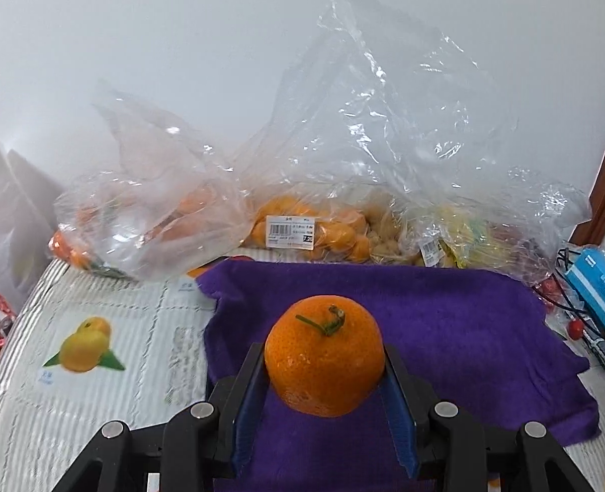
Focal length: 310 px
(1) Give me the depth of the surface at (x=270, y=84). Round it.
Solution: I'd estimate 36cm.
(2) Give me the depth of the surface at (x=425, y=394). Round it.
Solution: I'd estimate 8cm.
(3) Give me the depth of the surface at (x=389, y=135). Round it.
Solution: I'd estimate 18cm.
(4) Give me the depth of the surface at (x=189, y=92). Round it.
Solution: I'd estimate 35cm.
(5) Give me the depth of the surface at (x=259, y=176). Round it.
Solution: I'd estimate 23cm.
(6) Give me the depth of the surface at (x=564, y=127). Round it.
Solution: I'd estimate 38cm.
